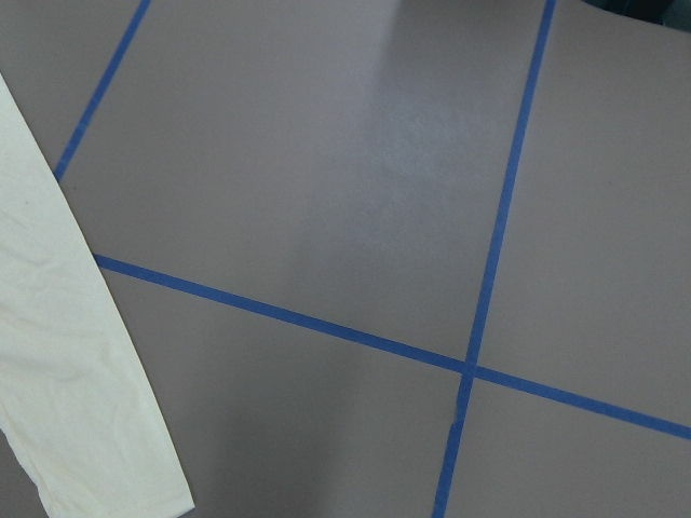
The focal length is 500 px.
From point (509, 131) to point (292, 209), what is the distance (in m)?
0.222

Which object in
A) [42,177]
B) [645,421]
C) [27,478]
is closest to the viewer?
[27,478]

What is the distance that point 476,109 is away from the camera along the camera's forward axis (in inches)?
19.15

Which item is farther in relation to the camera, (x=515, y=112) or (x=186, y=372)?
(x=515, y=112)

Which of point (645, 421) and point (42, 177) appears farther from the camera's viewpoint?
point (42, 177)

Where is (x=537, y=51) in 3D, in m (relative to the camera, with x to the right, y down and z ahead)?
(0.193, -0.210, 0.507)

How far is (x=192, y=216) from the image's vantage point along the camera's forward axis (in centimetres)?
44.8

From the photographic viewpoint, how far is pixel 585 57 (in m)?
0.506

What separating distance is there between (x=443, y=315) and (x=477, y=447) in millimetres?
109

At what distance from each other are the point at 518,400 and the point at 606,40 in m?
0.378

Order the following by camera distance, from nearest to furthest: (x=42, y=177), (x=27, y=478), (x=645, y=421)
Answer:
(x=27, y=478) → (x=645, y=421) → (x=42, y=177)

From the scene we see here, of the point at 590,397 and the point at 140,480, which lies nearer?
the point at 140,480

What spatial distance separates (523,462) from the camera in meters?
0.398

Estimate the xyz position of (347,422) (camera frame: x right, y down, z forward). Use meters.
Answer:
(0.000, 0.133, 0.403)

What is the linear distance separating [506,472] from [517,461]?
0.012 m

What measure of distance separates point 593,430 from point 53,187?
511mm

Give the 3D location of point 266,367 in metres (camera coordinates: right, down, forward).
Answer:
(-0.067, 0.091, 0.413)

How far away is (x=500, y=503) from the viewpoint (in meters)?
0.390

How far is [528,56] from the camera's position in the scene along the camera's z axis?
505mm

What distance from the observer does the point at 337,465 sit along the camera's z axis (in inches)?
15.51

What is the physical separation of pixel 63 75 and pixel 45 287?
0.697 ft

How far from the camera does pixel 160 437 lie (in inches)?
15.53

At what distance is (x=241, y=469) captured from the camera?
0.391 m
